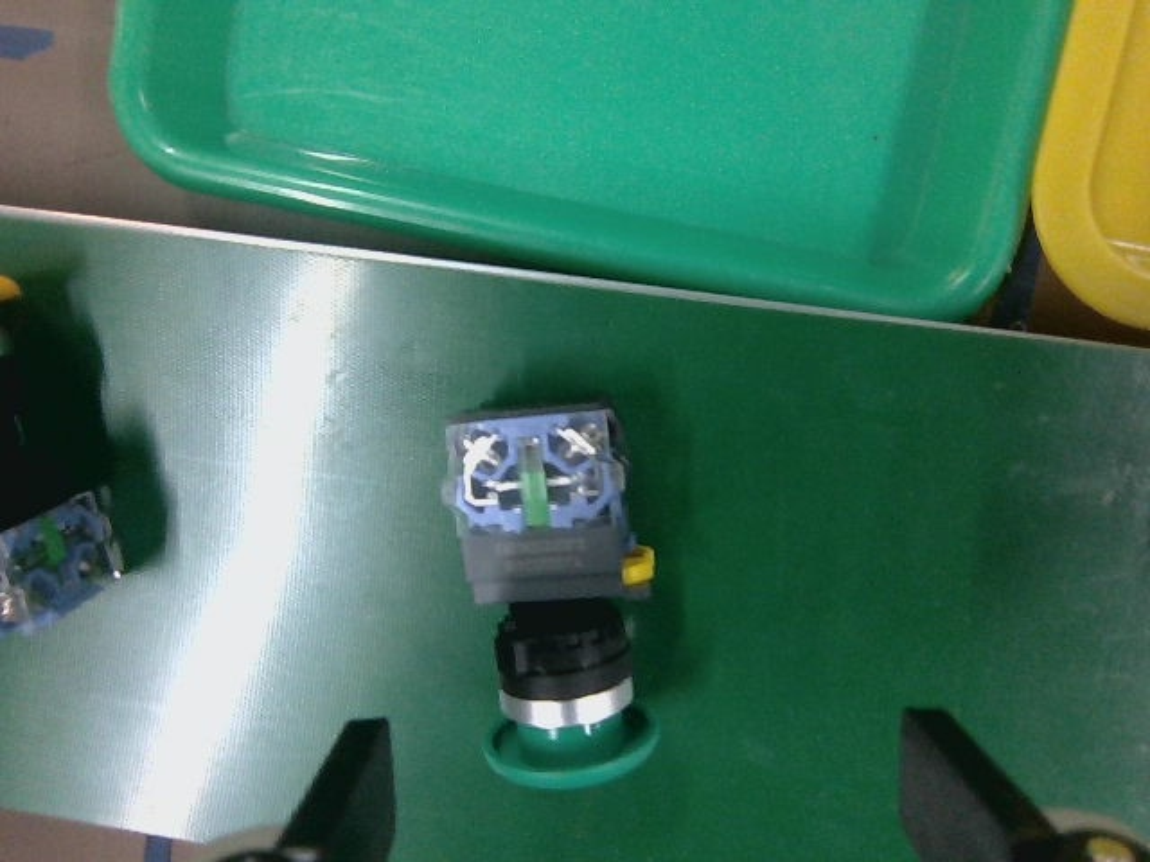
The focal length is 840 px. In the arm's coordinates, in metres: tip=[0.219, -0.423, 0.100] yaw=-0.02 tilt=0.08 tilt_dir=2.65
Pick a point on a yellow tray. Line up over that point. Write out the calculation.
Yellow tray: at (1091, 142)
Going straight down, the gripper lands at: (640, 695)
Error right in the image ≈ 0.117 m
Error up in the image ≈ 0.124 m
Image right, in the arm's axes = (cos(yaw), sin(yaw)) = (cos(-0.02), sin(-0.02)) = (1.000, -0.020)
Image up, in the arm's axes = (-sin(yaw), cos(yaw)) = (0.020, 1.000)
Move = error right · image right + error up · image up = 0.117 · (1.000, -0.020) + 0.124 · (0.020, 1.000) = (0.119, 0.122) m
Target = tip + move = (0.219, -0.423) + (0.119, 0.122) = (0.338, -0.301) m
Distance to move = √(0.119² + 0.122²) = 0.170 m
Lined up already (within 0.02 m)? 0.170 ≥ 0.02, so no
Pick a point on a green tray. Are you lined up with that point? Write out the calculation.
Green tray: at (820, 153)
Going straight down, the gripper lands at: (640, 695)
Error right in the image ≈ 0.054 m
Error up in the image ≈ 0.131 m
Image right, in the arm's axes = (cos(yaw), sin(yaw)) = (cos(-0.02), sin(-0.02)) = (1.000, -0.020)
Image up, in the arm's axes = (-sin(yaw), cos(yaw)) = (0.020, 1.000)
Move = error right · image right + error up · image up = 0.054 · (1.000, -0.020) + 0.131 · (0.020, 1.000) = (0.057, 0.130) m
Target = tip + move = (0.219, -0.423) + (0.057, 0.130) = (0.276, -0.293) m
Distance to move = √(0.057² + 0.130²) = 0.142 m
Lined up (within 0.02 m)? 0.142 ≥ 0.02, so no
